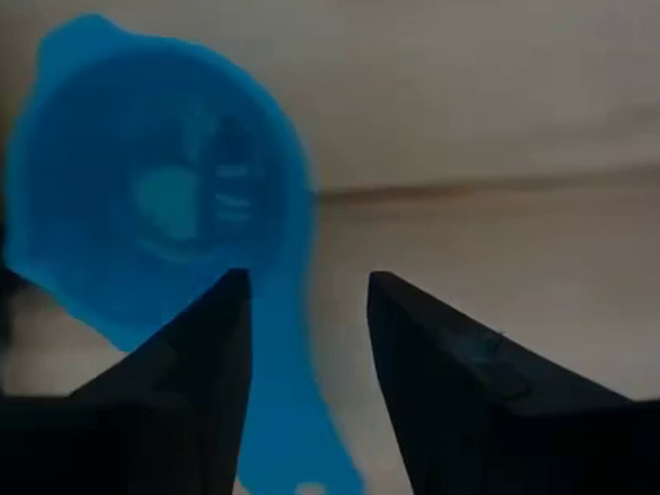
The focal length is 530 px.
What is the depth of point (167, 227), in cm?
15.2
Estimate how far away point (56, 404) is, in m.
0.035
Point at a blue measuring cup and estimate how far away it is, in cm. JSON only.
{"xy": [159, 198], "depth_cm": 15.1}
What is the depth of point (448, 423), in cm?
7.1
